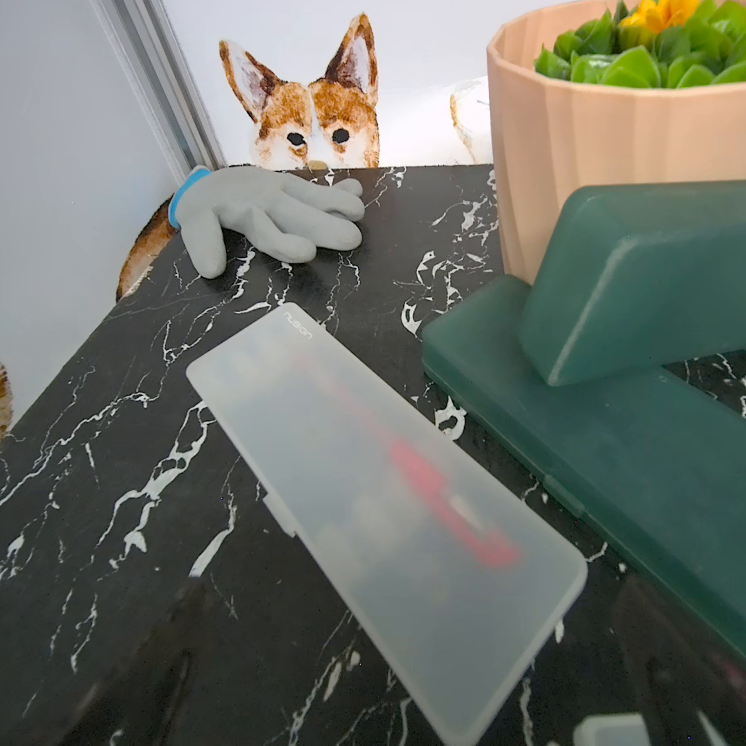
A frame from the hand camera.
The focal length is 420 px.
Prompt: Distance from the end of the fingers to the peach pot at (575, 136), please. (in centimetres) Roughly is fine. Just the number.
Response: 16

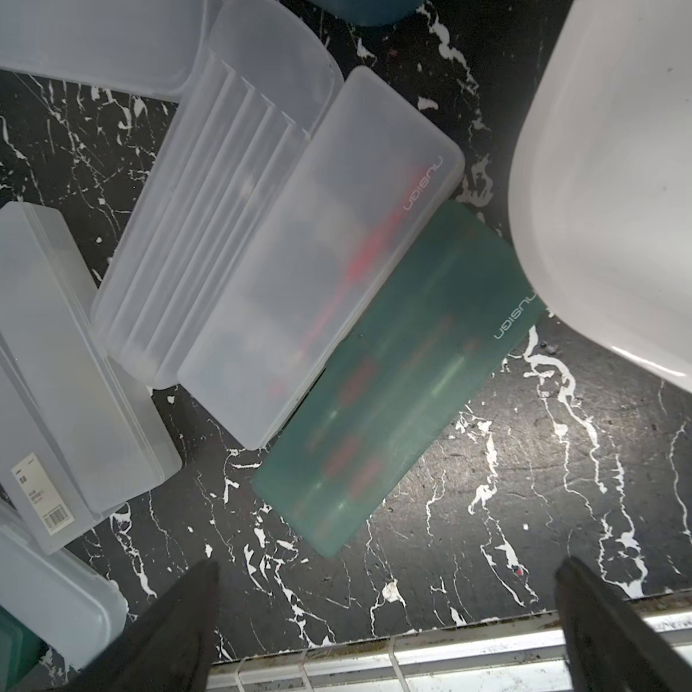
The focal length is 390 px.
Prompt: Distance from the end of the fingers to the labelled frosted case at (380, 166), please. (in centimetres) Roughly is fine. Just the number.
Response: 17

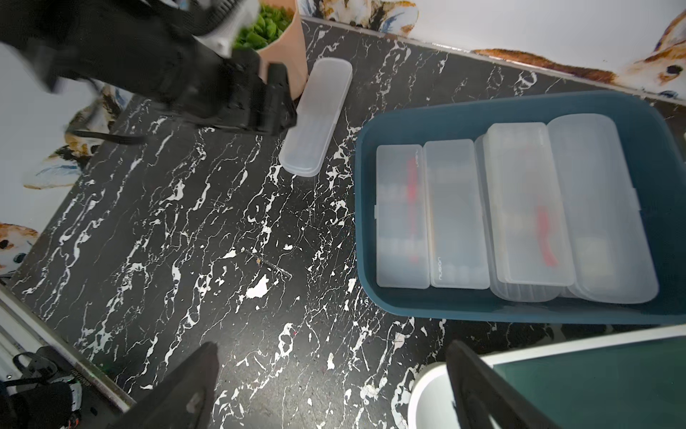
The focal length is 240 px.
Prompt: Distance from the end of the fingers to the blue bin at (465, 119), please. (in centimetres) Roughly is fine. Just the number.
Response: 35

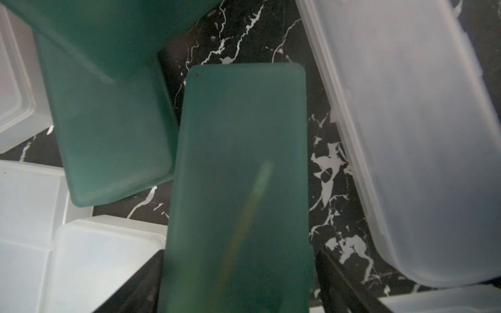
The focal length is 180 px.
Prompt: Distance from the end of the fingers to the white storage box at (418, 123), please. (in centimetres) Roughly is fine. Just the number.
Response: 13

